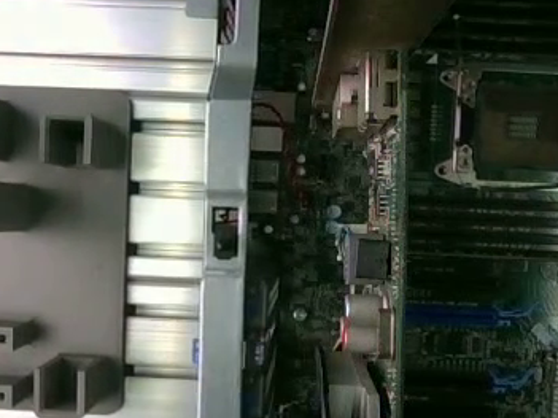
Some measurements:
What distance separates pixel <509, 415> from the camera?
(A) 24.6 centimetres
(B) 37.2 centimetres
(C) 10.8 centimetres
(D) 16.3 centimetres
B
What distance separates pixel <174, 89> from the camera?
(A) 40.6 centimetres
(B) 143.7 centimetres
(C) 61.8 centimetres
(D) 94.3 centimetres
A
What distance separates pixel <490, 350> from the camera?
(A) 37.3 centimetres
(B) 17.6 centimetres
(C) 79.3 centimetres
A
